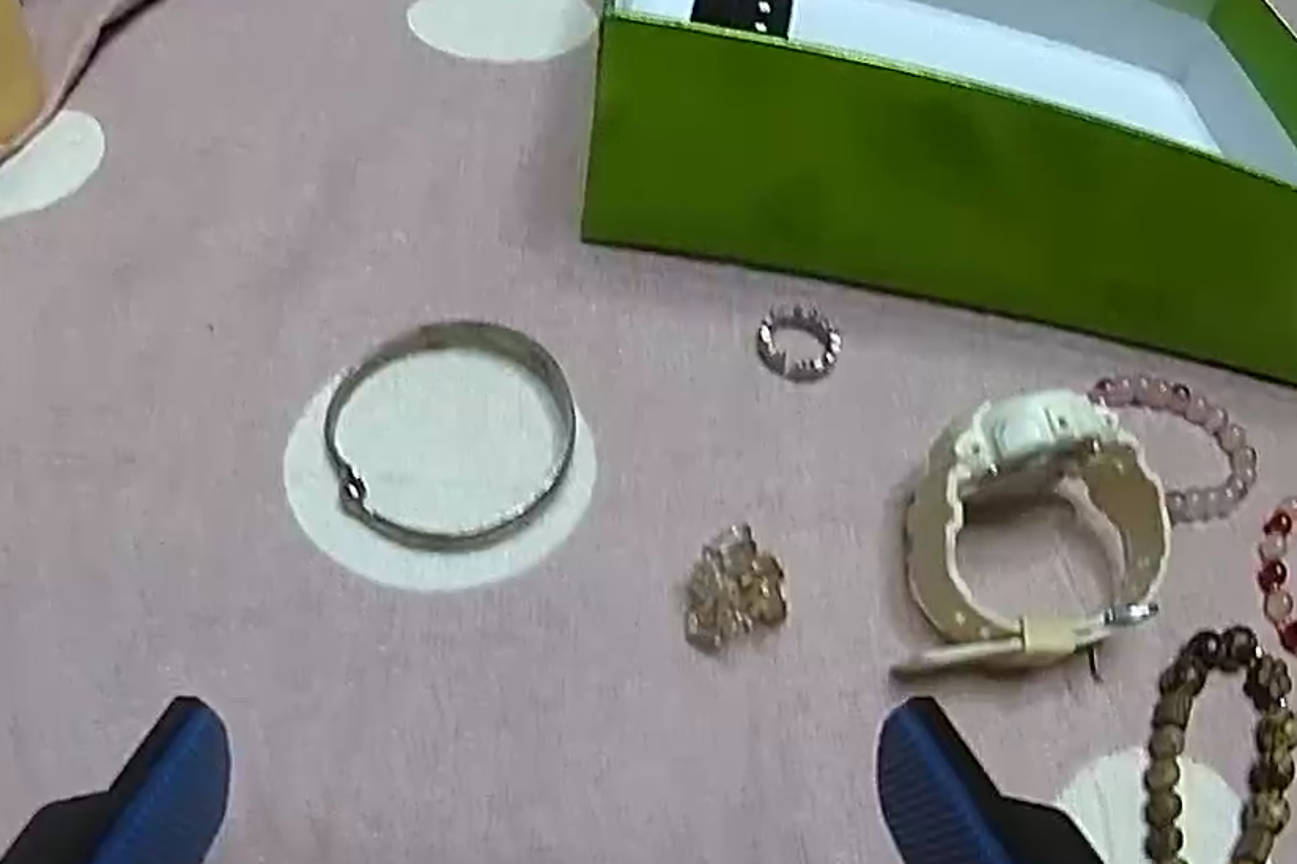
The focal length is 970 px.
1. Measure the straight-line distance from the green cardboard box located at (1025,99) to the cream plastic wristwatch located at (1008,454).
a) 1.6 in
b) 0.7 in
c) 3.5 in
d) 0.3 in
c) 3.5 in
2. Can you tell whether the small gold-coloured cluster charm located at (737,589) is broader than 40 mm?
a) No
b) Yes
a) No
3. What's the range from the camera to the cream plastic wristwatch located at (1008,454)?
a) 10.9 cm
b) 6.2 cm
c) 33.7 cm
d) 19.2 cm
d) 19.2 cm
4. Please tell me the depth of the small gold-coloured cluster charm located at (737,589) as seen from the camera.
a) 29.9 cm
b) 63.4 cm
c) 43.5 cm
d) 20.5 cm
d) 20.5 cm
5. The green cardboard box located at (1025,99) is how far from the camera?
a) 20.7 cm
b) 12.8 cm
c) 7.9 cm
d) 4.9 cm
a) 20.7 cm
